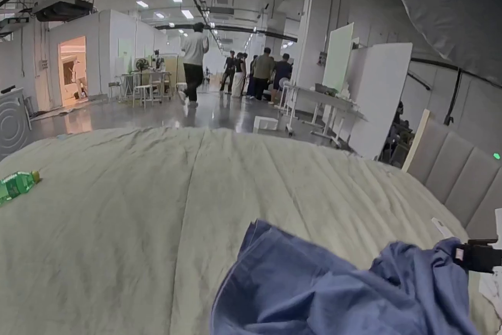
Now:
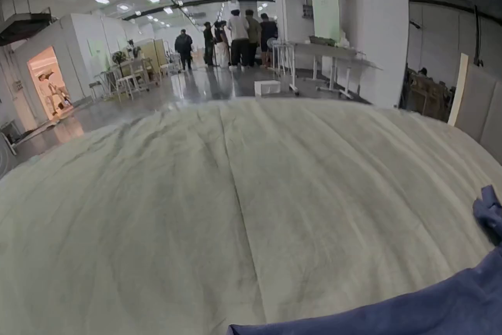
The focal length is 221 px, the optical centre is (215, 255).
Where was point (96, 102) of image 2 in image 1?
[110, 101]
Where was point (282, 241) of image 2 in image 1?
[209, 194]
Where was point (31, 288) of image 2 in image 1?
[72, 197]
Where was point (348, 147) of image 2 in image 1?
[276, 166]
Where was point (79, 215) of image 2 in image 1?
[107, 171]
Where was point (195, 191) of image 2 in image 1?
[175, 171]
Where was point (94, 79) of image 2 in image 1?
[114, 79]
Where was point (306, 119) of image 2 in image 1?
[260, 148]
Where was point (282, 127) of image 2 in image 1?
[240, 150]
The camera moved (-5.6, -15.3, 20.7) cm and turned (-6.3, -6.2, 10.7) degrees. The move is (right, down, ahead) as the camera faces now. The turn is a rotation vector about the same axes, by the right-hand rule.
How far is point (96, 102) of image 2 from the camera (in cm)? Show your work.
In image 1: (110, 101)
Lens distortion: too large to triangulate
Depth: about 418.4 cm
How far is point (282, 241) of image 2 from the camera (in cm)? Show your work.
In image 1: (209, 194)
Lens distortion: small
With the camera's turn undone = (209, 194) rotated by (6.3, 6.2, -10.7) degrees = (219, 167)
Disparity in y = 167 - 241 = -74 px
Pixels from centre = 167 - 255 = -88 px
Depth = (focal length * move down - pixels from centre * move ahead) / disparity = (221 * (-15.3) - (-88) * 20.7) / (-74) = (-3381.3 - (-1821.6)) / (-74) = -1559.7 / (-74) = 21.1 cm
